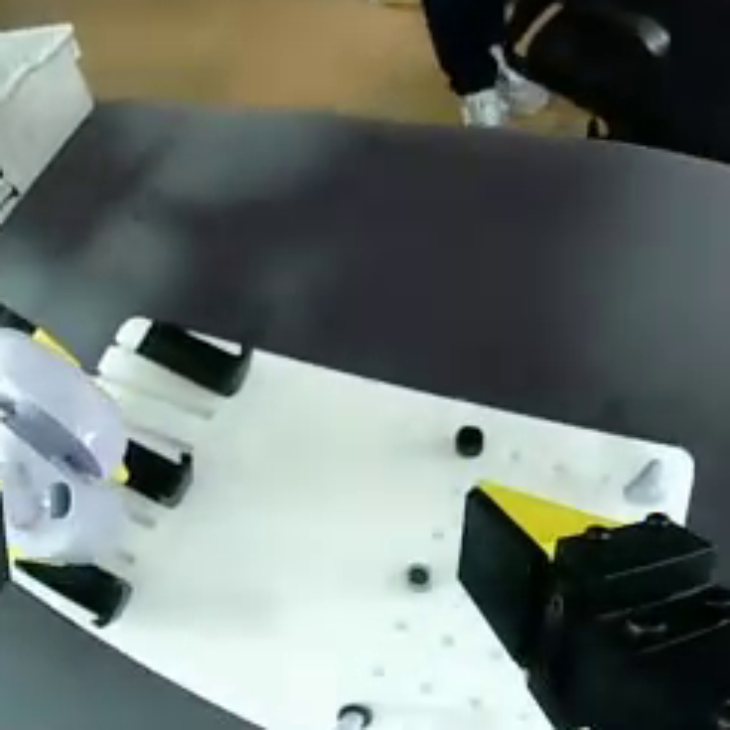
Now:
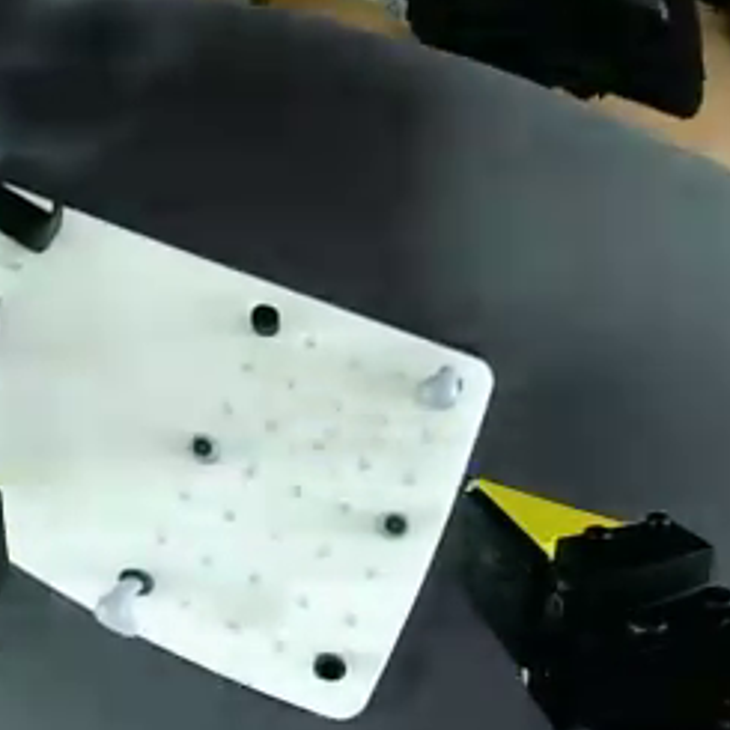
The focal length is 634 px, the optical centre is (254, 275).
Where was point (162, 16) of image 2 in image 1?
[313, 145]
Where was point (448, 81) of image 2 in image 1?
[599, 167]
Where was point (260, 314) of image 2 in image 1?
[464, 435]
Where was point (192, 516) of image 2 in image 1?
[409, 646]
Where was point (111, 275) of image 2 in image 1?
[308, 413]
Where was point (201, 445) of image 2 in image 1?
[416, 574]
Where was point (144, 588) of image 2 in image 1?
[365, 722]
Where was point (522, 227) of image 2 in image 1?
[700, 306]
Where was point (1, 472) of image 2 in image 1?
[208, 618]
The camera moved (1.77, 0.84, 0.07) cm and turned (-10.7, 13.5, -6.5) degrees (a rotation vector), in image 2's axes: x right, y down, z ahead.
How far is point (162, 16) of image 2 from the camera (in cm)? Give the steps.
Same point in image 1: (313, 145)
Lens distortion: too large to triangulate
Depth: about 38.4 cm
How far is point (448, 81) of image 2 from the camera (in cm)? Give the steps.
Same point in image 1: (599, 167)
Lens distortion: too large to triangulate
Depth: about 34.0 cm
